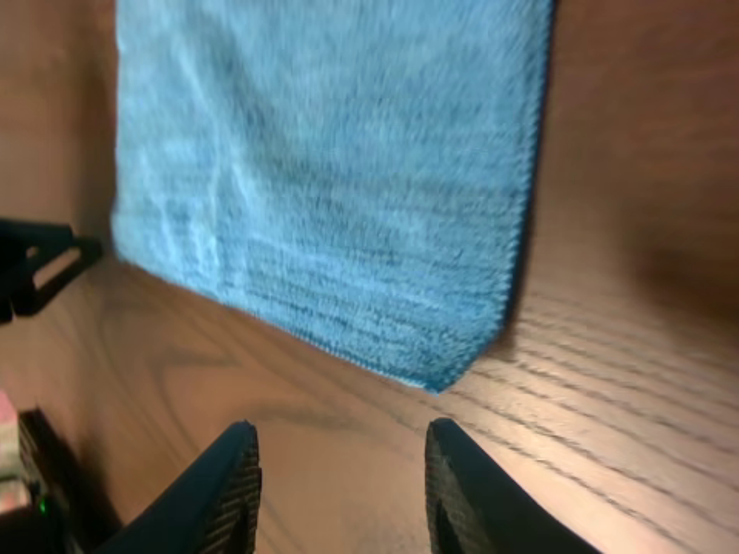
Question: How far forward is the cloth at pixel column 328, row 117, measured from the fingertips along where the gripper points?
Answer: 5 inches

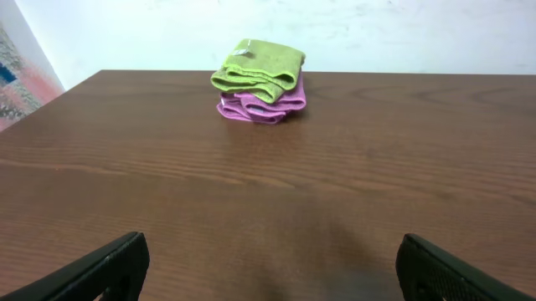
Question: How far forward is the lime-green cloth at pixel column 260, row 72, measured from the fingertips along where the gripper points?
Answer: 13 inches

